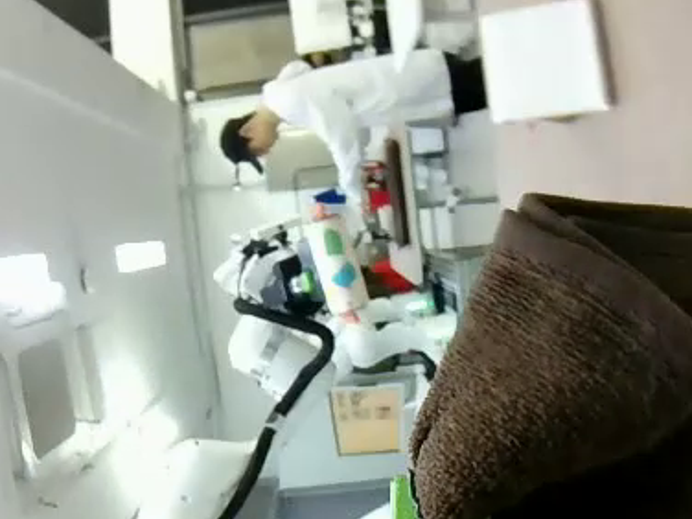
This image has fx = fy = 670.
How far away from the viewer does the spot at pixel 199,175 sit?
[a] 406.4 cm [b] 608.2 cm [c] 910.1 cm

[b]

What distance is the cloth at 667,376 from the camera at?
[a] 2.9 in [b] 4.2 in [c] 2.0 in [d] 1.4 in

[b]

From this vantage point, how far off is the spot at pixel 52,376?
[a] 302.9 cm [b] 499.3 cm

[a]

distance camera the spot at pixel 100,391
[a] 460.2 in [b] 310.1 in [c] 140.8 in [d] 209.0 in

[c]

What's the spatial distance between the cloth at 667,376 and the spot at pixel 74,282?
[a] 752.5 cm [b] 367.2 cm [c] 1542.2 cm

[b]

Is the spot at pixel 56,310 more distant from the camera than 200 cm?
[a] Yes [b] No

[a]

